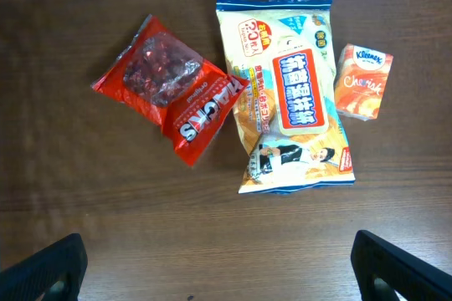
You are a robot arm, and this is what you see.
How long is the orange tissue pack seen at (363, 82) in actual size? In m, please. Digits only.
0.078
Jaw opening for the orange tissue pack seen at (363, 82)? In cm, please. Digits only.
5.4
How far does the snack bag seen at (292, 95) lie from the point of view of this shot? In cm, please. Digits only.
29.1
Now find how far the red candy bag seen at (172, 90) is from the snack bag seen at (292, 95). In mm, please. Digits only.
132
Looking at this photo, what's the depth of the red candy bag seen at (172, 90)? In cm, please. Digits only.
30.3
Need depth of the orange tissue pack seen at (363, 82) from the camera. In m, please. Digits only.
0.299
